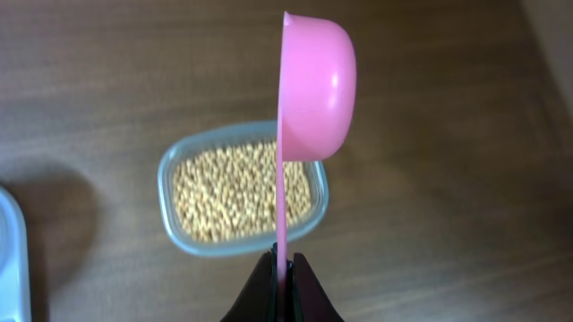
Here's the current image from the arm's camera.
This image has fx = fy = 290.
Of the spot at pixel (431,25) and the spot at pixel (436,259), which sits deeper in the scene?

the spot at pixel (431,25)

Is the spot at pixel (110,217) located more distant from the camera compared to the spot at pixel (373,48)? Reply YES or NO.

NO

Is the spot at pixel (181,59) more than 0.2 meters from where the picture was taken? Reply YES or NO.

YES

